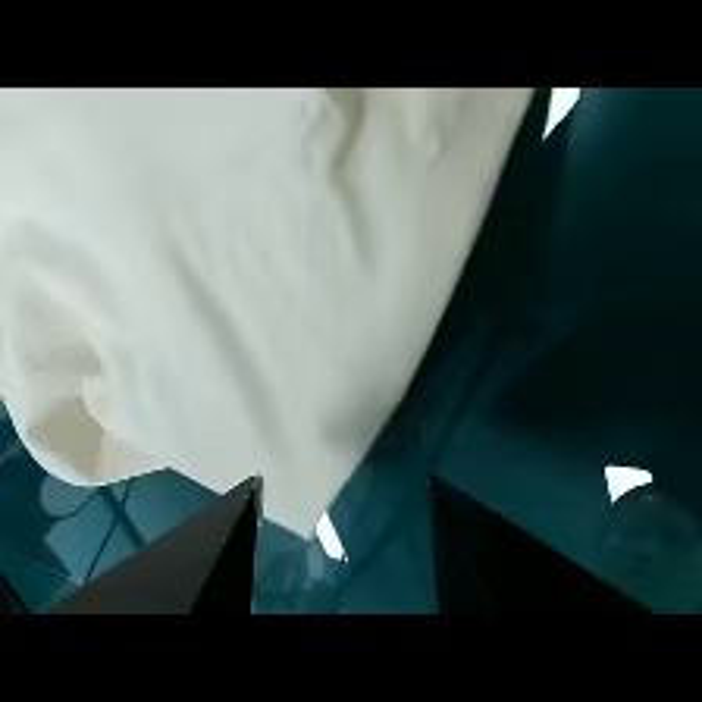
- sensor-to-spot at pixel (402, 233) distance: 5.9 in
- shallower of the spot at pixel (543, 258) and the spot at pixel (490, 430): The spot at pixel (543, 258)
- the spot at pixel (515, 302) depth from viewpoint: 6.0 in
